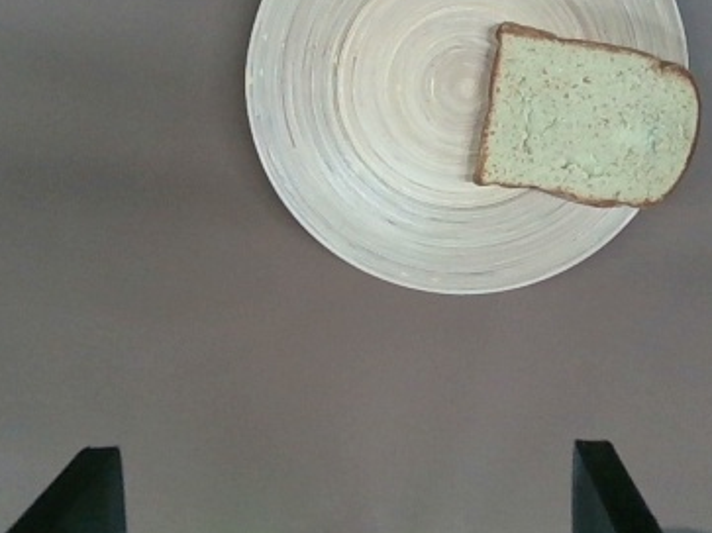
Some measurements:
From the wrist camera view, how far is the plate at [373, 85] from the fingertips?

0.404 m

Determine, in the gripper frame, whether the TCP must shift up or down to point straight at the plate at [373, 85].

up

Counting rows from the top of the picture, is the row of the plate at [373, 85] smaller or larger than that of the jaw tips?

smaller

